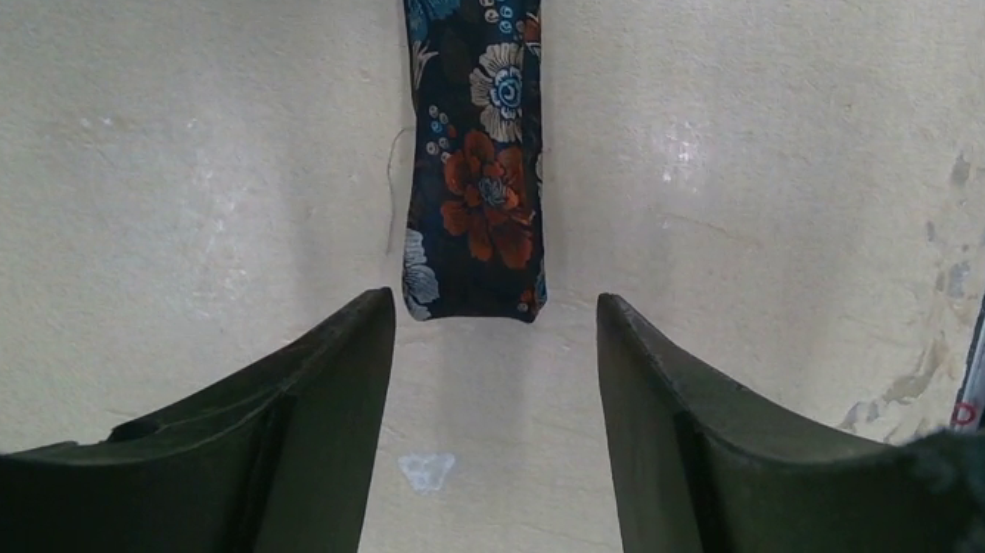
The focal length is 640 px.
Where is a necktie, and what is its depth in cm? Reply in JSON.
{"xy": [472, 276], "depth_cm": 15.3}
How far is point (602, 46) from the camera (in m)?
0.168
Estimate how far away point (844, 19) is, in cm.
17.2
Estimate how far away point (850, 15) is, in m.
0.172
